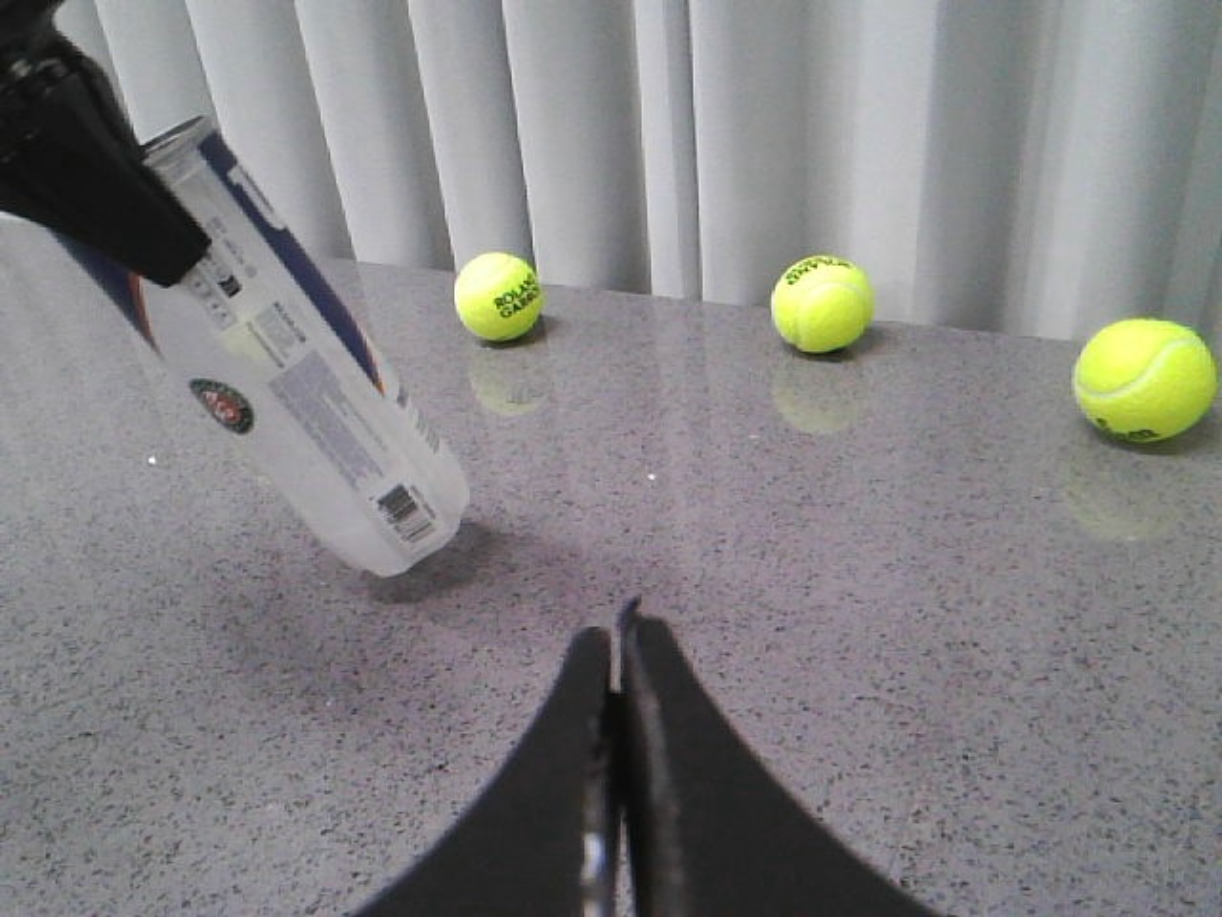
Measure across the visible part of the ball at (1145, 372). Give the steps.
Actual size: about 6.5 cm
Edges: (1145, 319), (1145, 440)
Apparent size = 440 - 319 = 121 px
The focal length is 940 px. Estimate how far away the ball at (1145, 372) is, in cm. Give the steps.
Distance from the camera = focal length * actual size / apparent size = 940 * 6.5 / 121 = 50.5 cm
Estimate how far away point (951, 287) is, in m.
0.696
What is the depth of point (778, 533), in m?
0.487
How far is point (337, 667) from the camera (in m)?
0.429
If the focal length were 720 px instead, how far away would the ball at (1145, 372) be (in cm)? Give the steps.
Distance from the camera = focal length * actual size / apparent size = 720 * 6.5 / 121 = 38.7 cm
